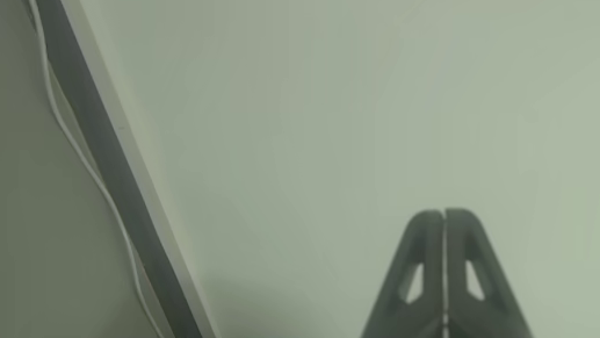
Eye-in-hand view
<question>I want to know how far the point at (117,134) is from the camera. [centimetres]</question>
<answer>80.2 cm</answer>
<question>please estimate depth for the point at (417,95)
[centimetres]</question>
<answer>66.6 cm</answer>
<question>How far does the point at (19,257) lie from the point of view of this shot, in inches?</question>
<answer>28.1 in</answer>
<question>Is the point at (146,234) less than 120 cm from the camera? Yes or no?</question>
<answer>yes</answer>
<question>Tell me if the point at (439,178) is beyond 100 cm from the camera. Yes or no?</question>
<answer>no</answer>
